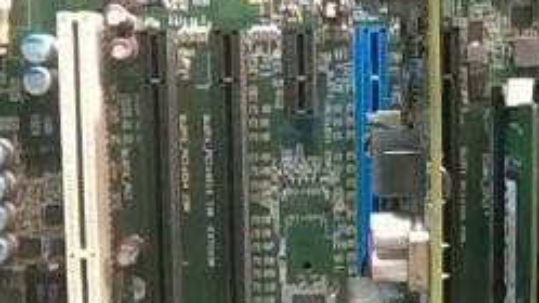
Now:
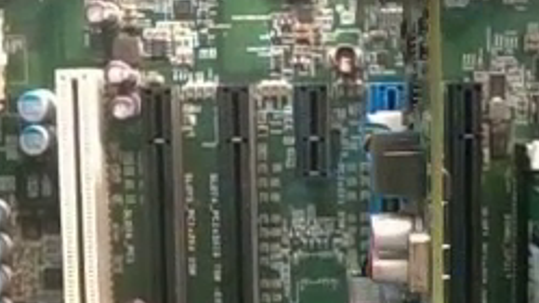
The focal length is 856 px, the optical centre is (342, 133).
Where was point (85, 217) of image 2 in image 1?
[85, 152]
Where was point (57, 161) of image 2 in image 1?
[58, 100]
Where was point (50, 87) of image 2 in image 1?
[52, 30]
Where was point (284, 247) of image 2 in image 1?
[273, 185]
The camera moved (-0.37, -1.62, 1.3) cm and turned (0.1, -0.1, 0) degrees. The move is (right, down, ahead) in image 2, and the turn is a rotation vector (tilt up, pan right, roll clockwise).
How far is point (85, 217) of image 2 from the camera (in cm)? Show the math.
Match in image 1: (85, 152)
Lens distortion: small
Without the rotation = (85, 152) rotated by (-0.1, 0.1, 0) degrees = (87, 153)
Shift in y = 153 - 217 = -64 px
Pixels from centre = 153 - 133 = 20 px
Depth = (focal length * move down - pixels from centre * move ahead) / shift = (856 * (-1.62) - 20 * 1.3) / (-64) = (-1386.72 - 26) / (-64) = -1412.72 / (-64) = 22.1 cm
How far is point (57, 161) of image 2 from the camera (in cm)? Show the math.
Match in image 1: (58, 100)
Lens distortion: small
Without the rotation = (58, 100) rotated by (-0.1, 0.1, 0) degrees = (60, 102)
Shift in y = 102 - 161 = -59 px
Pixels from centre = 102 - 133 = -31 px
Depth = (focal length * move down - pixels from centre * move ahead) / shift = (856 * (-1.62) - (-31) * 1.3) / (-59) = (-1386.72 - (-40.3)) / (-59) = -1346.42 / (-59) = 22.8 cm
